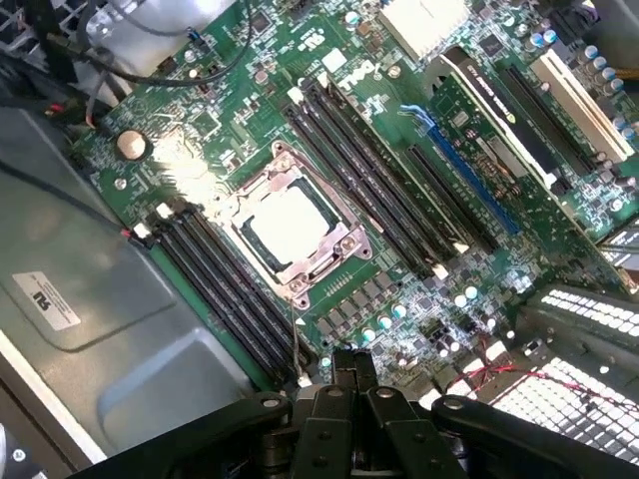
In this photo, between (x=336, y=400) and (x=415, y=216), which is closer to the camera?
(x=336, y=400)

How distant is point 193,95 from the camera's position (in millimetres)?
272

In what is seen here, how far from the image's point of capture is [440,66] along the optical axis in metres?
0.208

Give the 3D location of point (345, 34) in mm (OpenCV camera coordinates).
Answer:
(18, -143, 267)

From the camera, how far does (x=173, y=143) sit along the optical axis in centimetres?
27.4

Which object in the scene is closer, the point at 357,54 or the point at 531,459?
the point at 531,459

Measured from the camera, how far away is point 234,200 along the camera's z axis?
26.9cm

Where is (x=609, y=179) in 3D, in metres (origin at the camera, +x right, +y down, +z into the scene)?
(0.195, -0.044, 0.261)

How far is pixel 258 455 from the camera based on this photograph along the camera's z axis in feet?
0.312

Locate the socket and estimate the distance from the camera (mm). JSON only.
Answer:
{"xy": [344, 243], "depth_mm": 266}

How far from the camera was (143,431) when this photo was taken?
163 mm

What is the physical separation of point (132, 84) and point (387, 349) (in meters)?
0.265

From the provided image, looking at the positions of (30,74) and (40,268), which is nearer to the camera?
(40,268)

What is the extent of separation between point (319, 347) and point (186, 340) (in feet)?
0.293

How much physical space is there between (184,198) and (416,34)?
0.191 meters

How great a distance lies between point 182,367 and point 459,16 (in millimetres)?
279

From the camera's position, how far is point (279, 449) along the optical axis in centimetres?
9.6

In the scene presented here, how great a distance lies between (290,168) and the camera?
264 millimetres
